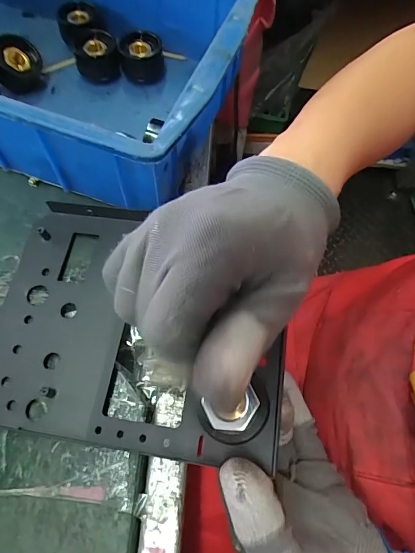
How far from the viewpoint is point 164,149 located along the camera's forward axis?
217 millimetres

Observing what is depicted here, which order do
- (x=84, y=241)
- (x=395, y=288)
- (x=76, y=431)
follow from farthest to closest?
(x=395, y=288) → (x=84, y=241) → (x=76, y=431)

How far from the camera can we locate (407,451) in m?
0.278

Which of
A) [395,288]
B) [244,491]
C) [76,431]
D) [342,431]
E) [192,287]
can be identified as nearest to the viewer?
[192,287]

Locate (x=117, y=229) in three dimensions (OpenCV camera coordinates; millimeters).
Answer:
(-66, -34, 278)

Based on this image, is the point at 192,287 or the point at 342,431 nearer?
the point at 192,287

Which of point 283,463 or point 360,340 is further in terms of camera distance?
point 360,340

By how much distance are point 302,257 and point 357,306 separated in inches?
9.59

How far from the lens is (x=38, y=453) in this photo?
0.222m

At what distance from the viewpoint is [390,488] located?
0.279 meters

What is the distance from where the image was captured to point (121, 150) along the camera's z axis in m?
0.215

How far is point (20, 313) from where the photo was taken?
254mm

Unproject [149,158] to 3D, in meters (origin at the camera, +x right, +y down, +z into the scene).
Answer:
(-0.033, -0.067, 0.215)

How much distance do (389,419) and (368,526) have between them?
0.107 metres

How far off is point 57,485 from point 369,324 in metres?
0.280

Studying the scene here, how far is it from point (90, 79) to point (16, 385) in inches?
10.65

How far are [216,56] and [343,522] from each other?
28.9cm

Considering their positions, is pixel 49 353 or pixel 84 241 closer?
pixel 49 353

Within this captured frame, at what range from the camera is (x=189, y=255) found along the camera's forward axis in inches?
5.42

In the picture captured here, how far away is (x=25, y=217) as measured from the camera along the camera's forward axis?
0.290 m

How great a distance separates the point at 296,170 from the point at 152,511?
0.200 meters

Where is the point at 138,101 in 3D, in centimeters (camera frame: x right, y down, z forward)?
(-6.2, -15.9, 34.3)

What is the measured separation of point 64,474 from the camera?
21.8 centimetres
